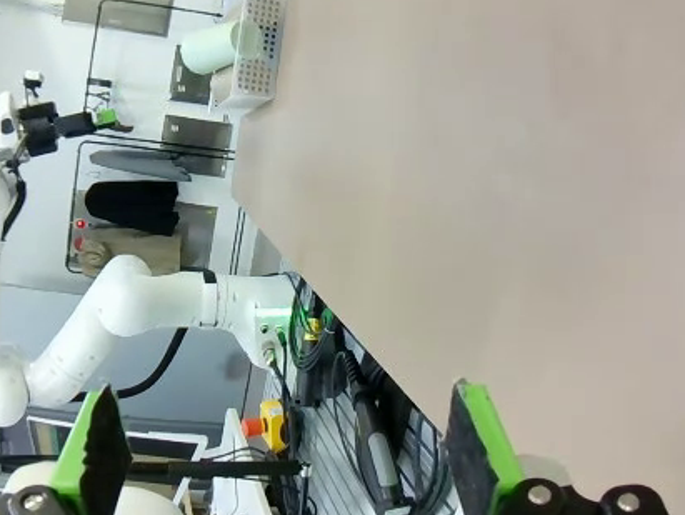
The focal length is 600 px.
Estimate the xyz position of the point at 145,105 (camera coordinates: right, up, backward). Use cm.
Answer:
(-131.7, 101.9, -383.9)

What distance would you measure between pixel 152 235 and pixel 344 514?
3.538 meters

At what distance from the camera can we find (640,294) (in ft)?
0.839

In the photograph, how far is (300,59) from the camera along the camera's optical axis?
83.2 cm

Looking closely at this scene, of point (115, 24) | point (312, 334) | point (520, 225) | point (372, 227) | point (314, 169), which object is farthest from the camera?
point (115, 24)

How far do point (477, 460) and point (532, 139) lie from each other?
26.7 centimetres

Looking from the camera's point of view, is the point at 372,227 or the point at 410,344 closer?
the point at 410,344

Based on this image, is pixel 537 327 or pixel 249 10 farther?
pixel 249 10

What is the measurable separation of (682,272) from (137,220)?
4.102 metres

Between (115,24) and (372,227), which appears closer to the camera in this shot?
(372,227)

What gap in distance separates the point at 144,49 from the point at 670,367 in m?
4.050

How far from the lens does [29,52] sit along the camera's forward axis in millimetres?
3441

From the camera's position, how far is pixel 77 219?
155.07 inches

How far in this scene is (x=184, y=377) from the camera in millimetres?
4398

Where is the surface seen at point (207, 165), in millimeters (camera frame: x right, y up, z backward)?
(-945, 642, -4148)

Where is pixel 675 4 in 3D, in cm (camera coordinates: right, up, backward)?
(15.9, 11.4, -23.5)

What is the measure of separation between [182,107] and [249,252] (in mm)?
1194

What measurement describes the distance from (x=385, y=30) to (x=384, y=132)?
0.104 metres

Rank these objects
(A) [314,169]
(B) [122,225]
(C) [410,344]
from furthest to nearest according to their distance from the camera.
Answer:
(B) [122,225]
(A) [314,169]
(C) [410,344]

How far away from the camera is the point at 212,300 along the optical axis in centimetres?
111.0

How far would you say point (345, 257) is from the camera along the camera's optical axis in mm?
609

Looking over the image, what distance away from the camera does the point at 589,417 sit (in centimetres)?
27.7

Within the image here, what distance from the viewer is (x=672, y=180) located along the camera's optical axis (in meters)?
0.241
